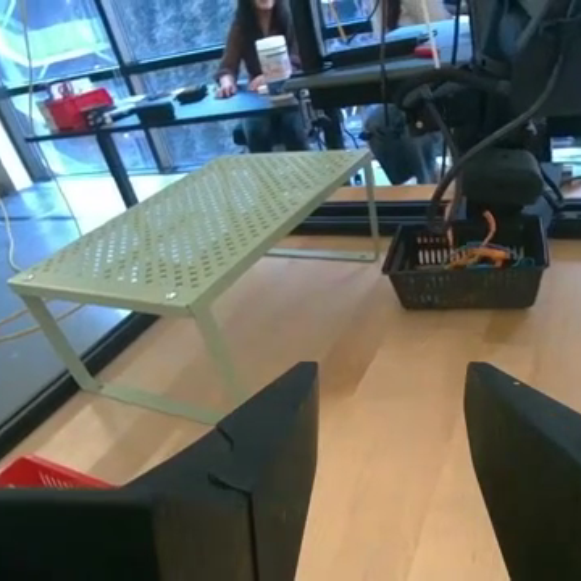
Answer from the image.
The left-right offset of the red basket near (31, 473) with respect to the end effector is 234 mm to the left.
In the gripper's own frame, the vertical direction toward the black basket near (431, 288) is down.
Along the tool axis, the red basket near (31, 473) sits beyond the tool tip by 208 mm.
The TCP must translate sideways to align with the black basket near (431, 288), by 76 mm to the right.
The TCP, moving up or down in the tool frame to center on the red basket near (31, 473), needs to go 192 mm down.
